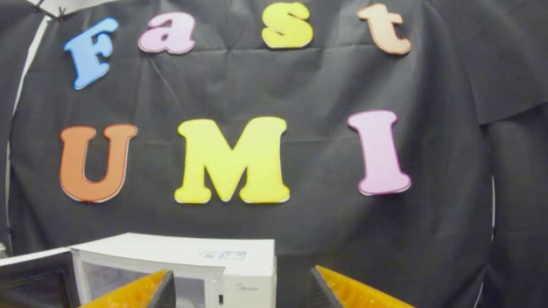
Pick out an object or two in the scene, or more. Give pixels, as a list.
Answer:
- microwave (191, 288)
- door (3, 292)

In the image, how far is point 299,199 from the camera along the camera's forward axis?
81.1 cm

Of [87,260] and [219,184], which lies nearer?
[87,260]

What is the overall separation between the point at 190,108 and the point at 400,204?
758 millimetres

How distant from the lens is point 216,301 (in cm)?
41.8

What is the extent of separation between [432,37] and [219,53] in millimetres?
863

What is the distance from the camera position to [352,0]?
99.6 centimetres

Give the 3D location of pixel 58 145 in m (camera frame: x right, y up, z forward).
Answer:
(-0.768, 0.042, 0.789)

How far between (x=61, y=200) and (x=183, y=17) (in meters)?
0.920

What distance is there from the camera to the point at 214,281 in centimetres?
42.3

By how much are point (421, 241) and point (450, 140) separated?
15.23 inches

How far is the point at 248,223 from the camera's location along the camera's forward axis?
795mm

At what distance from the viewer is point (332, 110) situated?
0.880m

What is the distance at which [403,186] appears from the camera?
808mm

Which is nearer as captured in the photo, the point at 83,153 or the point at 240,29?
the point at 83,153

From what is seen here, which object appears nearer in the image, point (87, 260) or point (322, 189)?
point (87, 260)

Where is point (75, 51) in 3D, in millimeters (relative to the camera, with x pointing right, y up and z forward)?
(-788, 498, 864)

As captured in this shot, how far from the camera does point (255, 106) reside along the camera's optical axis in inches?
35.03
